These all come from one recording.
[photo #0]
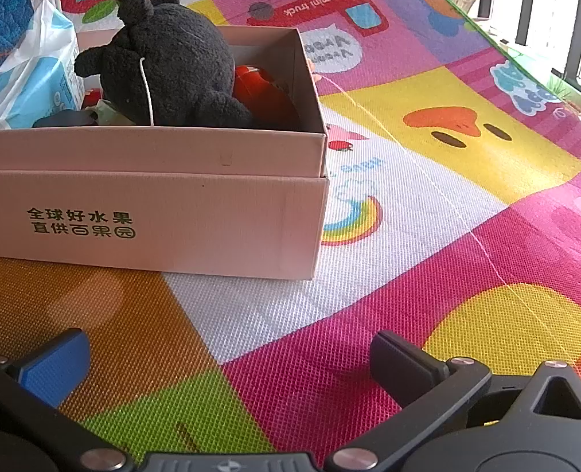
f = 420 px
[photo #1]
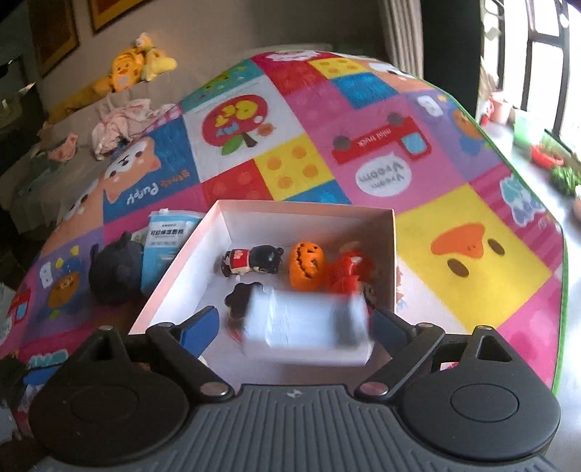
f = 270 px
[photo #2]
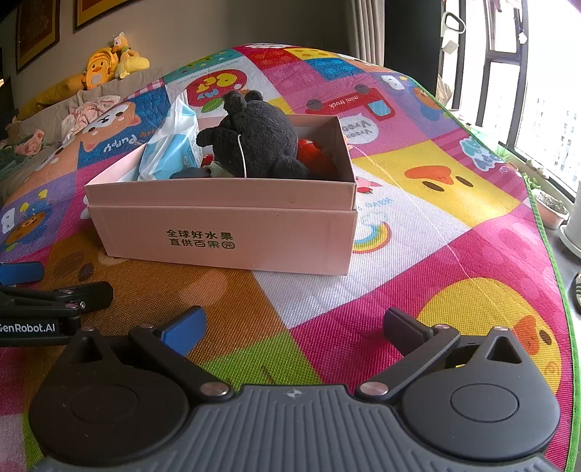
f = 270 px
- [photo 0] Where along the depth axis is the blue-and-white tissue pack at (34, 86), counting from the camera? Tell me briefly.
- The blue-and-white tissue pack at (34, 86) sits about 198 mm away.
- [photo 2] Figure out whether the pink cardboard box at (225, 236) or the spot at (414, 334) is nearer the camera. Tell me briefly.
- The spot at (414, 334) is closest.
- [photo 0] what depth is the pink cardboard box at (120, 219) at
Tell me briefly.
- Roughly 161 mm from the viewpoint.
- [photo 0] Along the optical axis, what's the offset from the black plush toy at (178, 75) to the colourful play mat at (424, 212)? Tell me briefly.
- That's about 47 mm.
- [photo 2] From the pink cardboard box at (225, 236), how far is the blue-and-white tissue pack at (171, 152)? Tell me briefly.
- Best guess: 114 mm.
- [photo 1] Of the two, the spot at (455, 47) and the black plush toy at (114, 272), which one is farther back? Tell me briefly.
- Looks like the spot at (455, 47).
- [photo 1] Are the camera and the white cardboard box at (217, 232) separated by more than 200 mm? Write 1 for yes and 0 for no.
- 1
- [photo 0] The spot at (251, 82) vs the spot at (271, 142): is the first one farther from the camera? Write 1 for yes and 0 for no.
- 1
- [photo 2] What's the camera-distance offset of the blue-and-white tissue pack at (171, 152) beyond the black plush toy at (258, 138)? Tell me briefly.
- It's 29 mm farther away.
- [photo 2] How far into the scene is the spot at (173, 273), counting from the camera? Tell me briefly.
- 186 mm from the camera.
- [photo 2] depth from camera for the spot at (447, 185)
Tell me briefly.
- 306 mm.
